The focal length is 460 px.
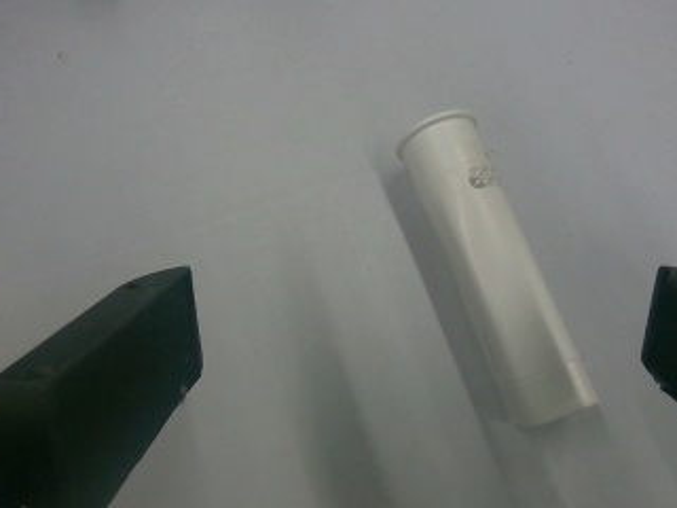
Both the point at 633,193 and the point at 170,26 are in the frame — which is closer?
the point at 633,193

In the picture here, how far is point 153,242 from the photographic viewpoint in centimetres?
15.6

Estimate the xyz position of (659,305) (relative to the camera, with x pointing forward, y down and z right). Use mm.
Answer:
(80, 10, 60)

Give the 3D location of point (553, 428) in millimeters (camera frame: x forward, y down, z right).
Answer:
(126, 50, 61)

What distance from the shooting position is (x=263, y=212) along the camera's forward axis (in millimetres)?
155

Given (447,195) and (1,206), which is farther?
(1,206)

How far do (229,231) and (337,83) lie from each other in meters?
0.067

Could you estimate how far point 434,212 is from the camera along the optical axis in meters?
0.131

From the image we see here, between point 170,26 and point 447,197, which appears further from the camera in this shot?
point 170,26

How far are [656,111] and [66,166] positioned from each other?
8.23 inches

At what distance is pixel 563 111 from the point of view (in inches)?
6.18

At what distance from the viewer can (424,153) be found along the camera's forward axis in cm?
13.2

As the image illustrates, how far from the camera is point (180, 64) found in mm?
178

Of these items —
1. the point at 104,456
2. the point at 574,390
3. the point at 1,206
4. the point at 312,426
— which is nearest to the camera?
the point at 104,456

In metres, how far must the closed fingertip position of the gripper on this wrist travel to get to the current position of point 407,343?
0.034

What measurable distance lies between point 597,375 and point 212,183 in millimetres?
137

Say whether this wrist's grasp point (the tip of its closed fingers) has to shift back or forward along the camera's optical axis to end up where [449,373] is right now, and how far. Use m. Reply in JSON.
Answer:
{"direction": "forward", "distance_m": 0.022}

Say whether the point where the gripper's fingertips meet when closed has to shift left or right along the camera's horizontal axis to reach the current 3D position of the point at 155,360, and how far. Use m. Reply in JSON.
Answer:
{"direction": "left", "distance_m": 0.049}

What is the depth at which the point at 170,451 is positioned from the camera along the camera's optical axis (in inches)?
5.31

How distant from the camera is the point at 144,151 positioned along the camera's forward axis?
167mm

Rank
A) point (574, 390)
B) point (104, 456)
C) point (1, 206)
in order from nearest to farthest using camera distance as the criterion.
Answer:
1. point (104, 456)
2. point (574, 390)
3. point (1, 206)

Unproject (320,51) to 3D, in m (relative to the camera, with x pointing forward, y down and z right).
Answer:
(0.174, -0.076, -0.006)

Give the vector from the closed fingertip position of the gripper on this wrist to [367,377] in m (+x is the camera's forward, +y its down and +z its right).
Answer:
(0.025, 0.030, -0.010)

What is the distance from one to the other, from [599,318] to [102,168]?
0.172 meters

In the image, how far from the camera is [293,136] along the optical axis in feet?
0.537

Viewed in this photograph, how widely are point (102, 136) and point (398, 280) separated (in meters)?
0.117

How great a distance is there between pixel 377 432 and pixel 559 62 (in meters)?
0.145
